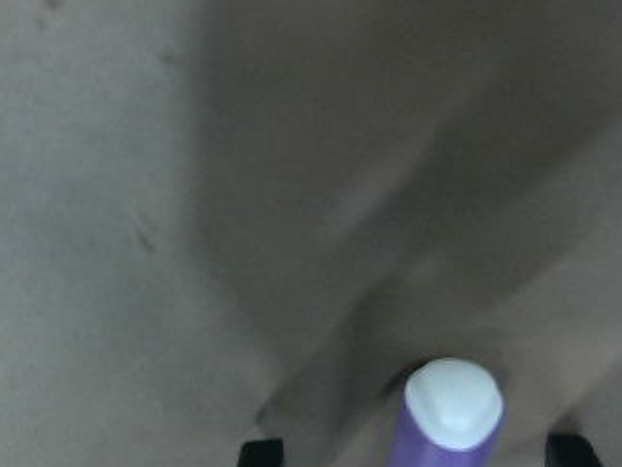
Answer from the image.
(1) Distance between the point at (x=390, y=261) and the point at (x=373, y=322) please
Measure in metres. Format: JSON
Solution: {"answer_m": 0.013}
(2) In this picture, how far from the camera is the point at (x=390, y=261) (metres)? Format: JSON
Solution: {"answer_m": 0.129}
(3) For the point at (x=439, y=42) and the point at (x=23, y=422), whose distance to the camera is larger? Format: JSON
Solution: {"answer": "point at (x=23, y=422)"}
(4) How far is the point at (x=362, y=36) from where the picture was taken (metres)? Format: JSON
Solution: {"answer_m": 0.106}
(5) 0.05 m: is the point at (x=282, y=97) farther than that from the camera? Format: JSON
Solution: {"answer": true}
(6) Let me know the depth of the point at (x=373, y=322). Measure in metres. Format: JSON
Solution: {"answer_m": 0.138}
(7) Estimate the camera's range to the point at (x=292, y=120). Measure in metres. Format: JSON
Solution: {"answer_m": 0.115}
